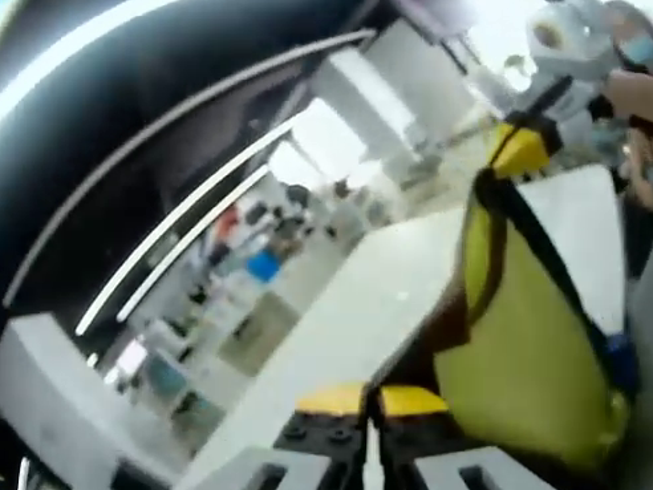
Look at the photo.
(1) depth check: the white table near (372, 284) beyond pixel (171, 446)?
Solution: No
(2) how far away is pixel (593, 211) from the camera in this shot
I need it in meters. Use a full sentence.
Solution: The distance from the camera to pixel (593, 211) is 0.426 m.
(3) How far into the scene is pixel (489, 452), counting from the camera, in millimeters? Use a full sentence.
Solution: The camera is separated from pixel (489, 452) by 48 mm.
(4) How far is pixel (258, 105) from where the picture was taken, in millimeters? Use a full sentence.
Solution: The estimated depth of pixel (258, 105) from the camera is 4116 mm.
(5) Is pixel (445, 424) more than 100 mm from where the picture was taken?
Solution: No
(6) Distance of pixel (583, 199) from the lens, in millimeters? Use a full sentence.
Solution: The distance between the lens and pixel (583, 199) is 479 mm.
